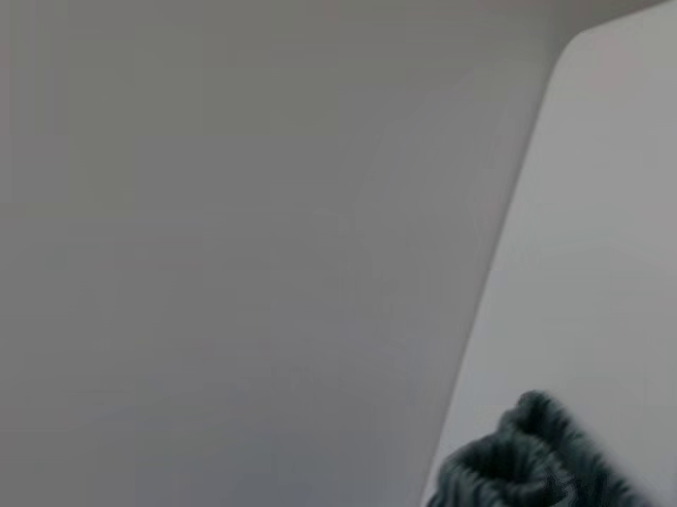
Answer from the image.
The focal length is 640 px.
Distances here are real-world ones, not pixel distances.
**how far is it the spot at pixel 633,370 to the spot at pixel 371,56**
Somewhere around 249 mm.

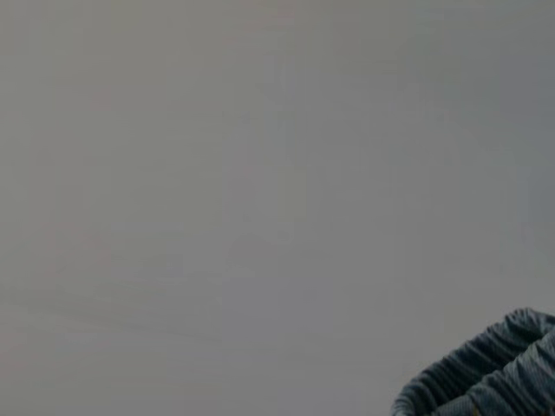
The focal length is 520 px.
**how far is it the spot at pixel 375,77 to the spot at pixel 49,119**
Somewhere around 213 mm.

